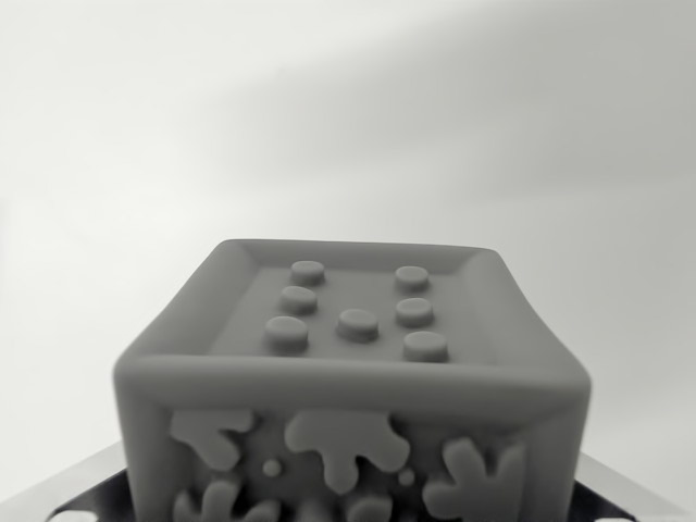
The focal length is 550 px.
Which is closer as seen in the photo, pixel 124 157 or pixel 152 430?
pixel 152 430

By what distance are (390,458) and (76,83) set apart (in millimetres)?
226

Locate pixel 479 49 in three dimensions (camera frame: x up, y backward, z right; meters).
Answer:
(0.088, -0.229, 0.050)

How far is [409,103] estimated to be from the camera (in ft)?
0.771

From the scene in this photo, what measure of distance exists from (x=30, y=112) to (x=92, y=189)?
40 mm

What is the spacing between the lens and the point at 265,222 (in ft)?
0.820

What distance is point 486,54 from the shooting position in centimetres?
22.9

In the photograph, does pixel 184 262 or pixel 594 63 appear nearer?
pixel 594 63

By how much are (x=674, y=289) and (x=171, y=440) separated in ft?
0.836

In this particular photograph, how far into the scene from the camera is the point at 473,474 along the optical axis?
7.3 cm

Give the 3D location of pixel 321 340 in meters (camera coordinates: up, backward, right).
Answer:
(-0.011, -0.077, -0.005)

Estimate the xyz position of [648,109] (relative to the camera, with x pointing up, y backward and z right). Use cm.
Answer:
(6.5, -23.6, 12.4)

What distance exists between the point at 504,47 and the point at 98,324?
0.222 m

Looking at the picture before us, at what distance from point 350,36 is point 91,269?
0.157 meters

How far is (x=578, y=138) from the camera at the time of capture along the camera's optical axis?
0.239 metres

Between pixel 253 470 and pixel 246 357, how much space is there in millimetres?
16

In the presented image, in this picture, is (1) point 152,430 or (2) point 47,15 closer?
(1) point 152,430

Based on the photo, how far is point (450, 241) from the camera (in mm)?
253

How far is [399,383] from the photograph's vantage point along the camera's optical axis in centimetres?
6.9

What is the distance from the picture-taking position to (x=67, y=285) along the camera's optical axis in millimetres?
259

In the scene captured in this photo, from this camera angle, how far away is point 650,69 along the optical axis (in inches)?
9.10
